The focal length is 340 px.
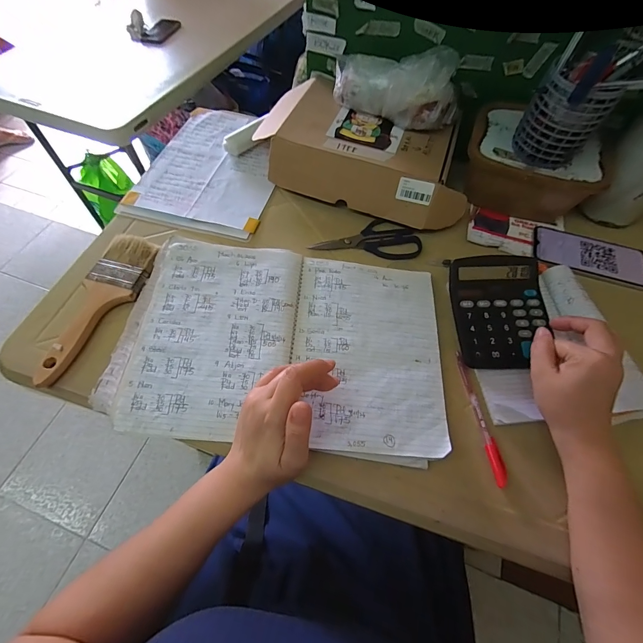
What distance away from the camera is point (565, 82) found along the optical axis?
0.397 m

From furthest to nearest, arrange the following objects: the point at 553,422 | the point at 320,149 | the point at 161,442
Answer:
the point at 161,442 → the point at 320,149 → the point at 553,422

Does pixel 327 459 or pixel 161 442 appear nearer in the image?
pixel 327 459

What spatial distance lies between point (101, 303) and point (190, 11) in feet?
5.980

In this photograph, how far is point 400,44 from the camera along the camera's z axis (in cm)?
53.0

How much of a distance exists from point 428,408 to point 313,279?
216 millimetres

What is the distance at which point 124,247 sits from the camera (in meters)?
0.462

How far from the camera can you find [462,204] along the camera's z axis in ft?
1.633

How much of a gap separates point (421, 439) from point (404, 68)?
49.3 centimetres

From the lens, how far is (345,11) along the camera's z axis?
1.697 feet

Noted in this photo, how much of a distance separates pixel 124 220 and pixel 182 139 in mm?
208

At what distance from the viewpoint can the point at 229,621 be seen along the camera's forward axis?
248 millimetres

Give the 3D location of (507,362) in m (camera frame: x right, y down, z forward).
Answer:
(0.223, 0.050, 0.407)

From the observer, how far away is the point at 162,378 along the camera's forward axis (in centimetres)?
38.5

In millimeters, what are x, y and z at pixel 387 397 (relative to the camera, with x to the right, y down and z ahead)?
(76, 87, 388)

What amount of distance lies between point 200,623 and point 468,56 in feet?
2.448

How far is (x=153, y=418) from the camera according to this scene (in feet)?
1.195

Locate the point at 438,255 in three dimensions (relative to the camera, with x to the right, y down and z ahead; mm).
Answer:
(173, -98, 503)

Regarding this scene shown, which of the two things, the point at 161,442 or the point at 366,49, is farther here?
the point at 161,442

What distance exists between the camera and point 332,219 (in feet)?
1.737

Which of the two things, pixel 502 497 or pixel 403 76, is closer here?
pixel 502 497

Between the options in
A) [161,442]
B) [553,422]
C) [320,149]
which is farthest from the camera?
[161,442]

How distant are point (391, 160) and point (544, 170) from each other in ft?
0.692
